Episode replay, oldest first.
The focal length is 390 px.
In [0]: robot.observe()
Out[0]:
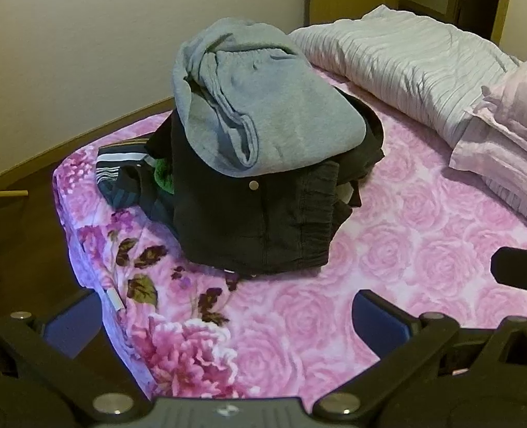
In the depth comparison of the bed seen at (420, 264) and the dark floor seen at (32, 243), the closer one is the bed.
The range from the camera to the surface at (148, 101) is one hundred sixty-eight centimetres.
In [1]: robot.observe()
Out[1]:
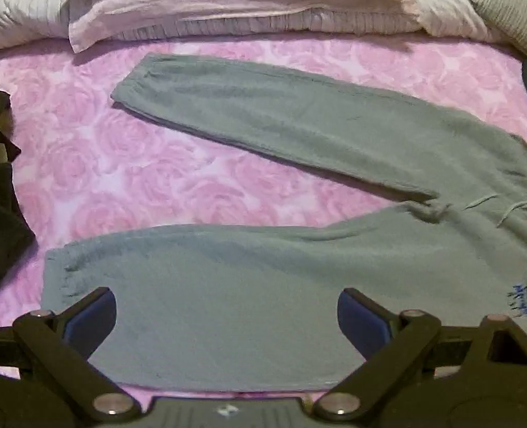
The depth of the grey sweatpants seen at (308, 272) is forty-seven centimetres.
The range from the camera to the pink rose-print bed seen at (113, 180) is fifty-five centimetres.
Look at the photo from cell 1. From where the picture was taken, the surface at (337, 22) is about seventy-five centimetres away.
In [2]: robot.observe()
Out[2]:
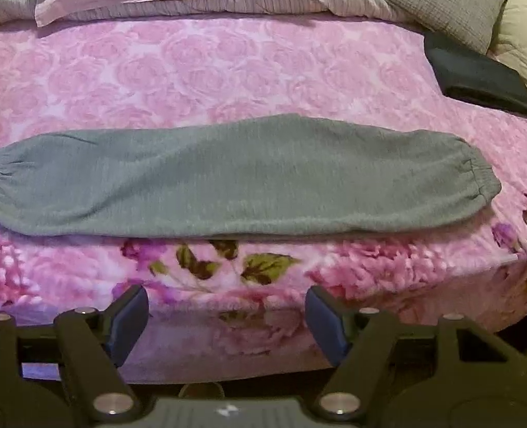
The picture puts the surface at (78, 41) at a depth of eighty-one centimetres.
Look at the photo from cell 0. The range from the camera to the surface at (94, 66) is one hundred thirty-nine centimetres.
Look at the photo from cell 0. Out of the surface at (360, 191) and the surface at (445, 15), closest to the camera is the surface at (360, 191).
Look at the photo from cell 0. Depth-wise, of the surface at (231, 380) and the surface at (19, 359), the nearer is the surface at (19, 359).
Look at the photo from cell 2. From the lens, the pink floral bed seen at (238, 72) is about seventy-eight centimetres away.
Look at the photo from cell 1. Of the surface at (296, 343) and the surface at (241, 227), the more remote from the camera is the surface at (241, 227).
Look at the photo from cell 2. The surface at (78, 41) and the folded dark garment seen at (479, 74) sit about one hundred five centimetres from each other.
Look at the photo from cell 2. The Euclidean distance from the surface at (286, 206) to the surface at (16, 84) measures sixty-six centimetres.
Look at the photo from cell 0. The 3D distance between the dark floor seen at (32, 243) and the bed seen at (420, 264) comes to one hundred thirty centimetres.
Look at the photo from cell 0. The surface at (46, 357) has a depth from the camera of seven centimetres.
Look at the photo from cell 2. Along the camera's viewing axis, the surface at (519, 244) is fifty-nine centimetres out.
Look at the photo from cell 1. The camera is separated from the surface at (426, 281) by forty-seven centimetres.
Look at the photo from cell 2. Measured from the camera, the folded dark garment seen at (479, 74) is eighty-eight centimetres away.
